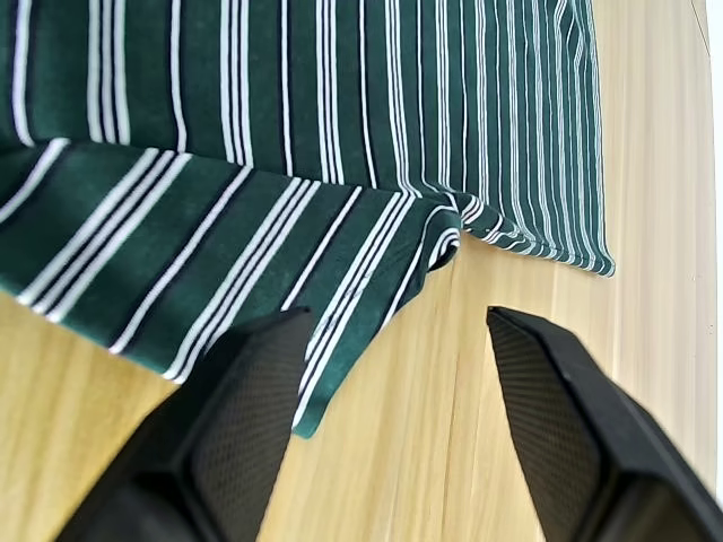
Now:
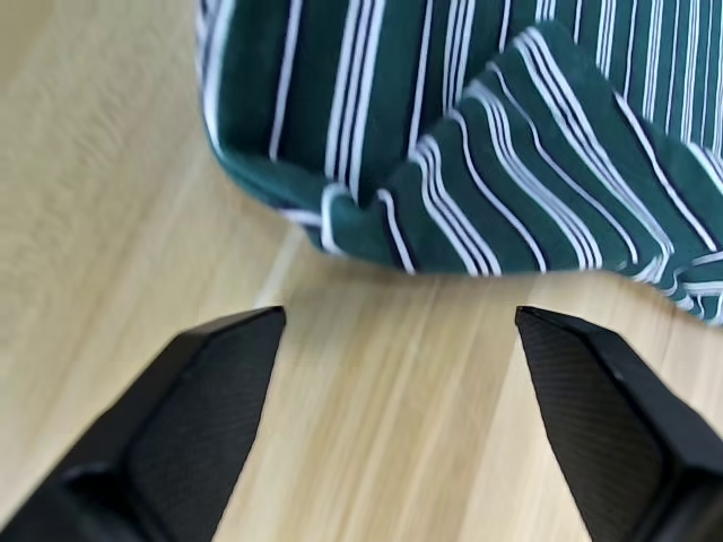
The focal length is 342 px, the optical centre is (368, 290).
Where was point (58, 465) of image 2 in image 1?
on the gripper
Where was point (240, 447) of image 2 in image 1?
on the gripper
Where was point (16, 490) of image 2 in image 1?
out of view
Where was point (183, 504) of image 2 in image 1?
on the gripper
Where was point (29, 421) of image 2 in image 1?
out of view
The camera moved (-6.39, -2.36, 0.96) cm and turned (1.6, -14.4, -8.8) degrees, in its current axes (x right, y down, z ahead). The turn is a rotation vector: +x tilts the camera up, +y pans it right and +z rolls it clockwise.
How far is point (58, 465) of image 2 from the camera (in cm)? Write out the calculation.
Same point in image 1: it moves with the camera, so can't triangulate
Depth: about 4.5 cm
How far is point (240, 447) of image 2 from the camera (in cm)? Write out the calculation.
Same point in image 1: it moves with the camera, so can't triangulate
Depth: about 7.5 cm
